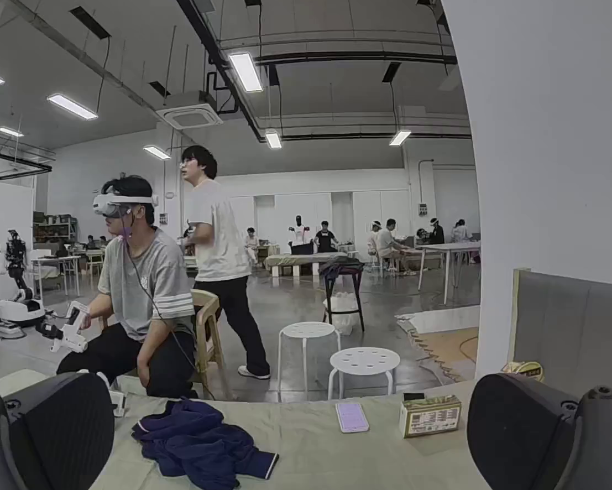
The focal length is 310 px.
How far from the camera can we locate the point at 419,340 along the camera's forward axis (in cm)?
263.2

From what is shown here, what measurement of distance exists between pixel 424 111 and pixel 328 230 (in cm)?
494.3

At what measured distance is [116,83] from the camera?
511.8 centimetres

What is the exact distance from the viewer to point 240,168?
8545 millimetres

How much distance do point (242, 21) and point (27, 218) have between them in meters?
5.469

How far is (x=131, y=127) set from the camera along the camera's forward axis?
870.7 centimetres

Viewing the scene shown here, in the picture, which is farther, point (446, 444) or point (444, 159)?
point (444, 159)

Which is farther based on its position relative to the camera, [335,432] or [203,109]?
[203,109]

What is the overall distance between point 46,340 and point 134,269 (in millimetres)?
2455

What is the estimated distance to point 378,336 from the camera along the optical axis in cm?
299.9

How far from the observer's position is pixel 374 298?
4771 millimetres

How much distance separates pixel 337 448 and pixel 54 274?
6.865m

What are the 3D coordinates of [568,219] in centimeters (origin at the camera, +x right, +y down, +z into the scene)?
(83.2, -6.8, 77.1)

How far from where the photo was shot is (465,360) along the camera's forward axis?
6.754 feet

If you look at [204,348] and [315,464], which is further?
[204,348]

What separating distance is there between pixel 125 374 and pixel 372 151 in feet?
27.517

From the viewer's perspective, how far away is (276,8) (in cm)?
484.9

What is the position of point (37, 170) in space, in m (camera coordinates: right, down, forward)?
(-8.984, -2.402, 7.775)

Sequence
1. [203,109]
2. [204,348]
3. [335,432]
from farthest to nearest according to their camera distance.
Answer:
[203,109]
[204,348]
[335,432]

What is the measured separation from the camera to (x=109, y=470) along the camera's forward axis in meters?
0.512

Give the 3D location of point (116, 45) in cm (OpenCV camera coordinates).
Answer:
(-411.2, -433.1, 511.6)

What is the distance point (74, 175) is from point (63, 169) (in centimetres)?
60.7

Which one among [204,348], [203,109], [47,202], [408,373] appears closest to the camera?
[204,348]
